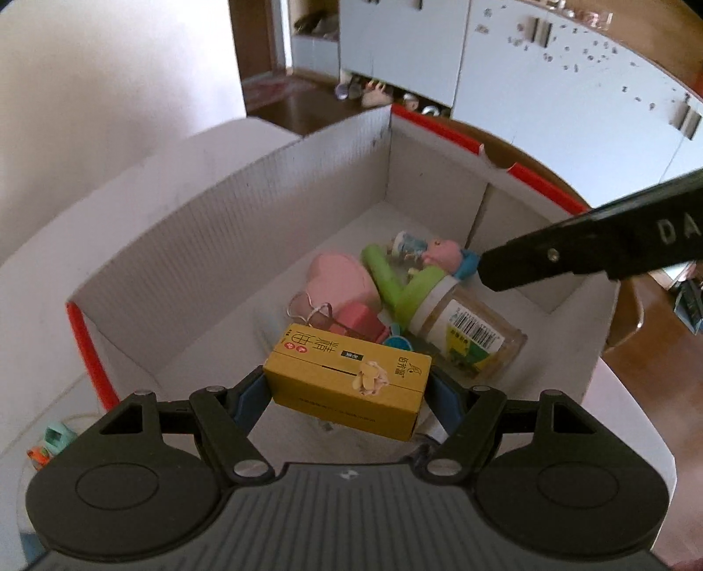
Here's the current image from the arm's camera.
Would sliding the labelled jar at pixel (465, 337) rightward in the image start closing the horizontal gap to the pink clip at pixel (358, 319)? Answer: no
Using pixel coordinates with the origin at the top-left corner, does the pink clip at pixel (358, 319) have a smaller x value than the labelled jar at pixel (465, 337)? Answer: yes
